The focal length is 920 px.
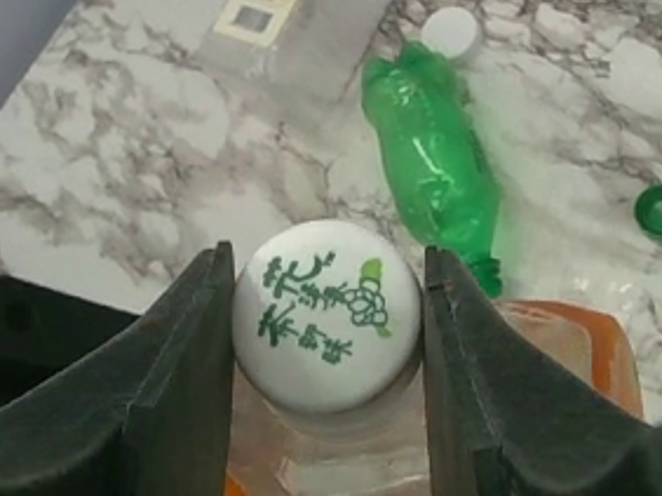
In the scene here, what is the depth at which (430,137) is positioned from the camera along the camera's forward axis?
0.528m

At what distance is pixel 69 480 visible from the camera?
6.4cm

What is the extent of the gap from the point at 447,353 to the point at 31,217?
26.27 inches

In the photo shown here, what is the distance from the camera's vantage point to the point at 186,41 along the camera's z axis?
0.702 meters

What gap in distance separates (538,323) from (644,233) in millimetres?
351

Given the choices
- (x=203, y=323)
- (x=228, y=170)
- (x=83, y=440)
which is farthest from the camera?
(x=228, y=170)

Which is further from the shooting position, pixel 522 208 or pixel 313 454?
pixel 522 208

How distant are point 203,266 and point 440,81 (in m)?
0.432

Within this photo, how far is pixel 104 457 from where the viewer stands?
7.3 cm

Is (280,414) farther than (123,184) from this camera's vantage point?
No

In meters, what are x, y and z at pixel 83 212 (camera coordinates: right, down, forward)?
(-0.185, -0.027, 0.699)

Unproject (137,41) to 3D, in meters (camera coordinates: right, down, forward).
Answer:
(-0.153, -0.164, 0.724)

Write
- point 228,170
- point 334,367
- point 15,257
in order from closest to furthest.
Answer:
point 334,367 < point 228,170 < point 15,257

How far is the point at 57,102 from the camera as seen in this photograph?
0.743 m

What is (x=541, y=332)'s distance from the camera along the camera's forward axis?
0.620 ft

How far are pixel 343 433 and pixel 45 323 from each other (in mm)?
113

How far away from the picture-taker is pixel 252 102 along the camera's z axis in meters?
0.659

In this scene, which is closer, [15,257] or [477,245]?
[477,245]

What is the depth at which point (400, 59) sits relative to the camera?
1.800ft

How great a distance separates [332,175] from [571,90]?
166mm

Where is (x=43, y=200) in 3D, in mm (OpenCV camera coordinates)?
(-221, -37, 720)

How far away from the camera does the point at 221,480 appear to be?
10.5 cm

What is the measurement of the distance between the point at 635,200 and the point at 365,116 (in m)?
0.189
